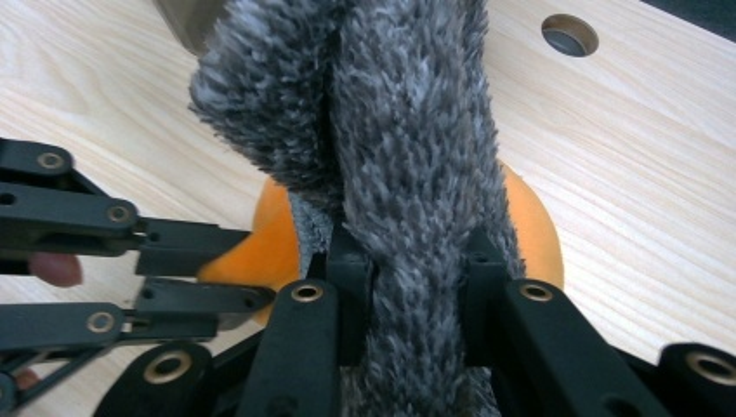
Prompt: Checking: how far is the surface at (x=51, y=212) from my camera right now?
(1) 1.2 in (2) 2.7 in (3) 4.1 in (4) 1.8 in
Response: 3

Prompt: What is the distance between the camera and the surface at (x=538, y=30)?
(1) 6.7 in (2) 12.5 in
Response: 2

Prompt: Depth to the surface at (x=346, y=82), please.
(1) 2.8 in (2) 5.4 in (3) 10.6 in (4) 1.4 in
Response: 1

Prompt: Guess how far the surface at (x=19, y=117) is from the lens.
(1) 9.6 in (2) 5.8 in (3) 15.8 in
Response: 1

